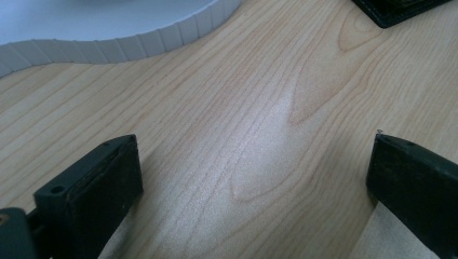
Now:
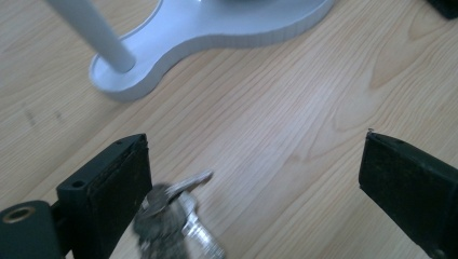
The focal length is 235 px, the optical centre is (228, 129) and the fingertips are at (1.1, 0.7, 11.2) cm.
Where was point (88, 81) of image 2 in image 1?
out of view
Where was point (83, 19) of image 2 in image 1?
out of view
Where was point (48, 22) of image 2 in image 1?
out of view
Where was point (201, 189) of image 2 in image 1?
out of view
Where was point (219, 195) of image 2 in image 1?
out of view
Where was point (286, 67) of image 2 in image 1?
[166, 91]
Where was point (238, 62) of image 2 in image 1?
[94, 81]
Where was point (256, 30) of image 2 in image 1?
[113, 35]
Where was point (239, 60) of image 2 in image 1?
[96, 80]
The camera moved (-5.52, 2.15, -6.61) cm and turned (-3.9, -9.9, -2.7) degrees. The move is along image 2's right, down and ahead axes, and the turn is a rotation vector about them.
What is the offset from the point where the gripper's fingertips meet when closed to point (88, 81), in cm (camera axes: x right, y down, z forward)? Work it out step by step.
In image 1: out of view, so can't triangulate
Estimated depth ≈ 20.4 cm
Right of the camera ≈ -12.3 cm
Down from the camera ≈ -4.2 cm
From the fingertips = (right, down, depth) - fingertips = (-12.3, -4.2, 20.4) - (1.1, 0.7, 11.2) = (-13.4, -4.9, 9.2) cm
Is that point where the fingertips would close? no
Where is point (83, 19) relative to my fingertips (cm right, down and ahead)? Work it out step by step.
In image 1: out of view, so can't triangulate
Estimated depth ≈ 14.4 cm
Right of the camera = (x - centre x) · depth / focal length = (83 - 228) · 14.4 / 235 = -8.9 cm
Down from the camera = (y - centre y) · depth / focal length = (19 - 129) · 14.4 / 235 = -6.7 cm
From the fingertips = (right, down, depth) - fingertips = (-8.9, -6.7, 14.4) - (1.1, 0.7, 11.2) = (-10.0, -7.4, 3.2) cm
Is that point where the fingertips would close? no
